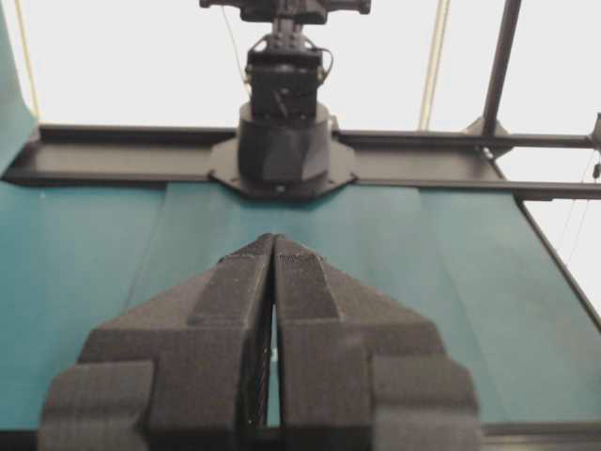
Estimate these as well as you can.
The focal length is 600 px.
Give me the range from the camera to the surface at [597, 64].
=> 131.9 centimetres
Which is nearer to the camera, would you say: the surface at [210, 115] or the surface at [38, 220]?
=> The surface at [38, 220]
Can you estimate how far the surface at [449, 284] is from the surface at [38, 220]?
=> 49.8 centimetres
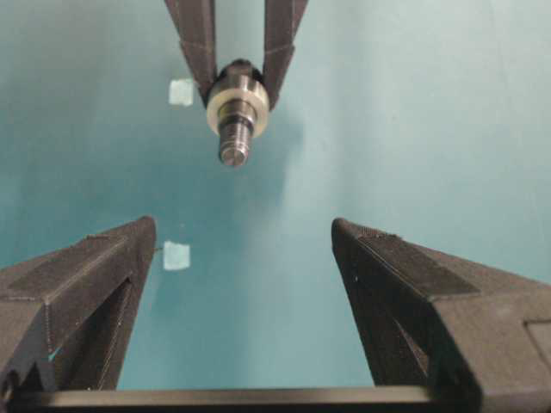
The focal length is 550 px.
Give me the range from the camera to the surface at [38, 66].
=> 28.6 centimetres
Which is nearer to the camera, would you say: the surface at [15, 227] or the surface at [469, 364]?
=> The surface at [469, 364]
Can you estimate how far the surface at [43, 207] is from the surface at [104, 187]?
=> 3.0 centimetres
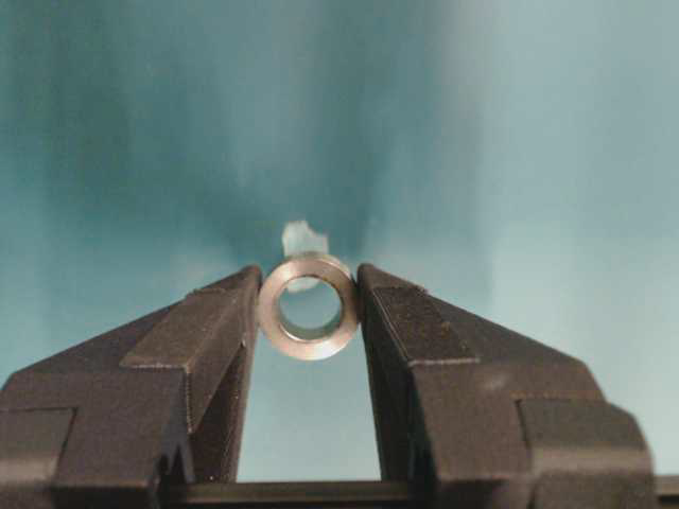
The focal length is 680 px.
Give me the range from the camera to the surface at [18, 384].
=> 8.2 centimetres
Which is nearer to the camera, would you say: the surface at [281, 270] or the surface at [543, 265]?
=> The surface at [281, 270]
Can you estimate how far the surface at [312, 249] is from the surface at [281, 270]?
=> 2.2 centimetres
